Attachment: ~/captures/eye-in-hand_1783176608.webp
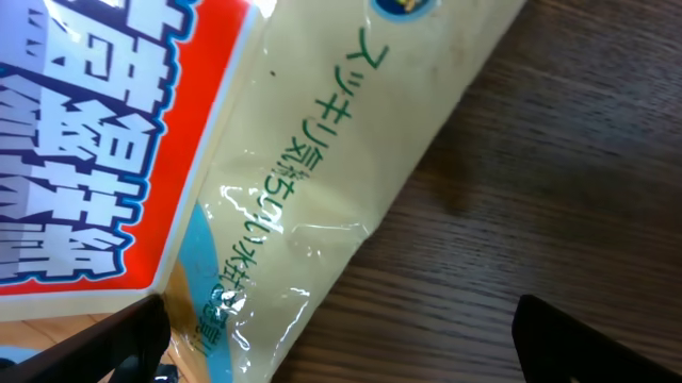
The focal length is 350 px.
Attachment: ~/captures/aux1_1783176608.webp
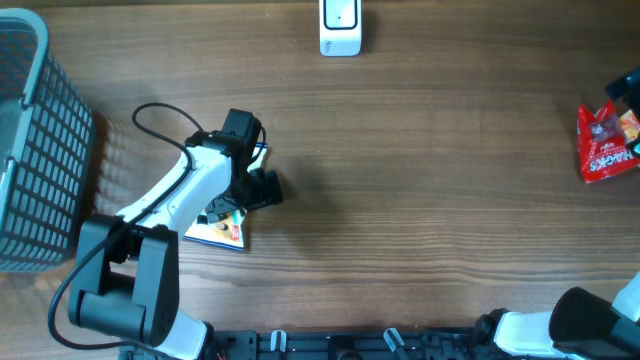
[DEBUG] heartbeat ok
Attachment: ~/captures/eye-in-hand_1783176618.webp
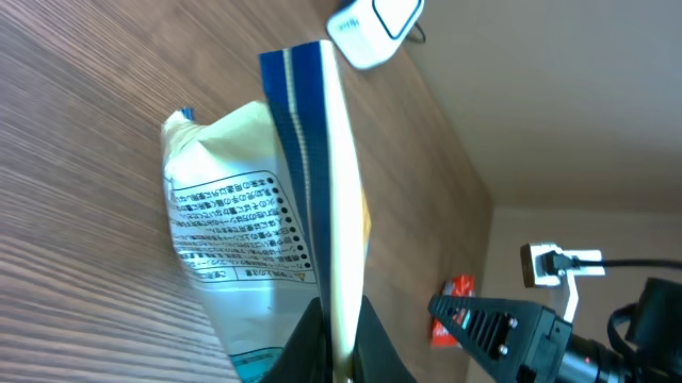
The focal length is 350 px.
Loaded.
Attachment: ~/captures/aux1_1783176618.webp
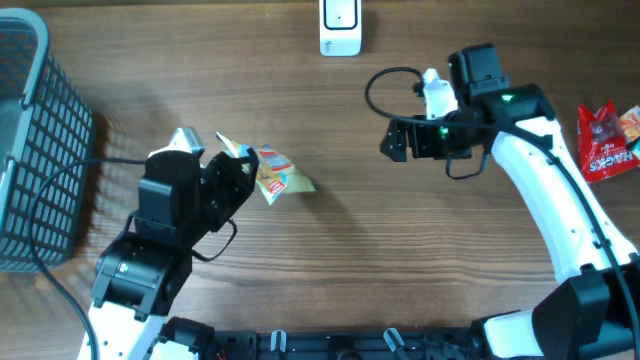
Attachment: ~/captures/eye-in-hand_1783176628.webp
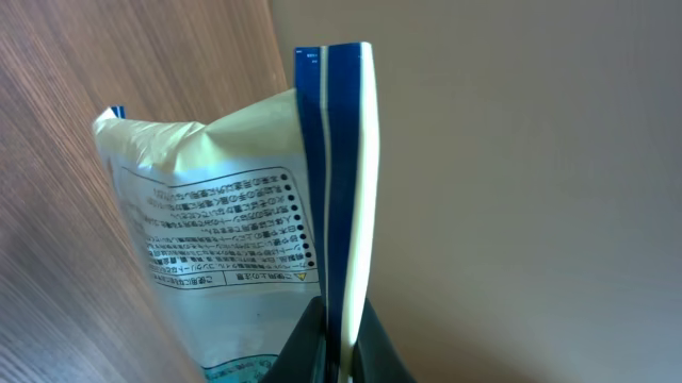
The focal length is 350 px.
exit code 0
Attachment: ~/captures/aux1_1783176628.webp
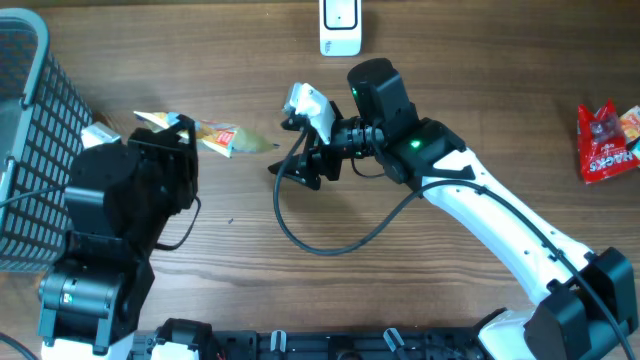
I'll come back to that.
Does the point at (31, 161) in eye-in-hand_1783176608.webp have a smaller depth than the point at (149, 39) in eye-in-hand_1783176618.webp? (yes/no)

yes

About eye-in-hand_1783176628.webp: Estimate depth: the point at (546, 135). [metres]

roughly 0.502 m

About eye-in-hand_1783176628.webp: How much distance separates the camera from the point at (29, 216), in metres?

roughly 0.310 m

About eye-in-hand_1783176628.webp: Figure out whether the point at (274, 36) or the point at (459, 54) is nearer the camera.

the point at (459, 54)

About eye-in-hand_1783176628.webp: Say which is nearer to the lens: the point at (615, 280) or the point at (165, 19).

the point at (165, 19)

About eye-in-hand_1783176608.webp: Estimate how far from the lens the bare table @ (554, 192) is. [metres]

roughly 0.107 m

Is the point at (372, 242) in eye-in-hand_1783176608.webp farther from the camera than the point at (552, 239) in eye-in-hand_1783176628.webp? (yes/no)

no

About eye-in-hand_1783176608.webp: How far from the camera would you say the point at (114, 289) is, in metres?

roughly 0.091 m

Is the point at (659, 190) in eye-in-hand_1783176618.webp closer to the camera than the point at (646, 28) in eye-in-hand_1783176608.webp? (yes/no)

no

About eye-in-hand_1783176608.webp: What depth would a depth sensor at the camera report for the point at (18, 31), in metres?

roughly 0.053 m

